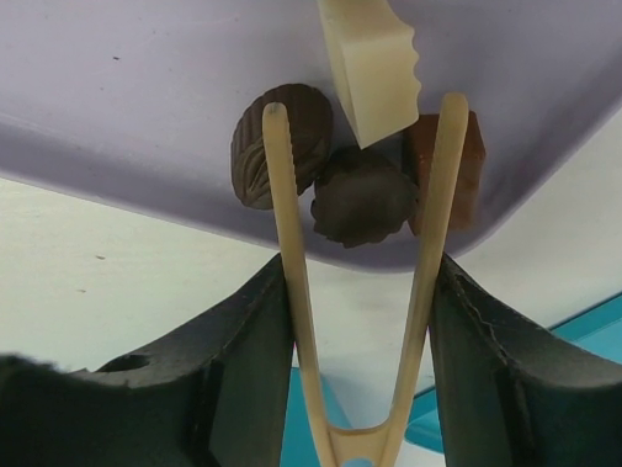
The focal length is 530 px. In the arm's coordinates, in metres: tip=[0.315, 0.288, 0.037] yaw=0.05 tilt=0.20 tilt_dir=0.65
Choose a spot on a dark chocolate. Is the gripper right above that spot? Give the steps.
Dark chocolate: pixel (361, 200)
Where the gripper would land: (358, 249)
Error right in the image ~ 0.001 m
Error up in the image ~ 0.018 m
Image right, in the arm's axes = (cos(yaw), sin(yaw)) = (cos(0.05), sin(0.05)) = (0.999, 0.050)
Image up, in the arm's axes = (-sin(yaw), cos(yaw)) = (-0.050, 0.999)
Move = error right * image right + error up * image up = 0.001 * (0.999, 0.050) + 0.018 * (-0.050, 0.999) = (0.000, 0.018) m
Goal = tip + move = (0.315, 0.288) + (0.000, 0.018) = (0.315, 0.306) m
Distance to move = sqrt(0.000**2 + 0.018**2) = 0.018 m
Lined up (within 0.02 m)? 0.018 < 0.02, so yes
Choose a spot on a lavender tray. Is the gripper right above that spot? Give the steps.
Lavender tray: pixel (95, 27)
Where the gripper would land: (358, 249)
Error right in the image ~ -0.056 m
Error up in the image ~ 0.061 m
Image right, in the arm's axes = (cos(yaw), sin(yaw)) = (cos(0.05), sin(0.05)) = (0.999, 0.050)
Image up, in the arm's axes = (-sin(yaw), cos(yaw)) = (-0.050, 0.999)
Move = error right * image right + error up * image up = -0.056 * (0.999, 0.050) + 0.061 * (-0.050, 0.999) = (-0.059, 0.058) m
Goal = tip + move = (0.315, 0.288) + (-0.059, 0.058) = (0.256, 0.346) m
Distance to move = sqrt((-0.059)**2 + 0.058**2) = 0.083 m
Lined up (within 0.02 m)? 0.083 >= 0.02, so no
